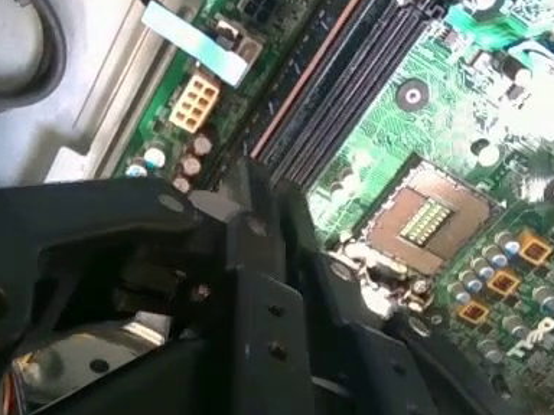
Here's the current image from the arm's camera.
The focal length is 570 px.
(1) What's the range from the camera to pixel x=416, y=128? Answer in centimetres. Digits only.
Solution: 21.6
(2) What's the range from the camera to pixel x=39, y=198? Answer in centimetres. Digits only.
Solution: 9.0
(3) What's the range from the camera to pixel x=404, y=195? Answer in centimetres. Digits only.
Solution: 22.7
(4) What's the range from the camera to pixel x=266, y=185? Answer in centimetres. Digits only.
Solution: 15.0
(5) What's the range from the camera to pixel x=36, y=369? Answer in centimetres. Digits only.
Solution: 27.8
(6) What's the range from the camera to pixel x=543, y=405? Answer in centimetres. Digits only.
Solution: 28.9
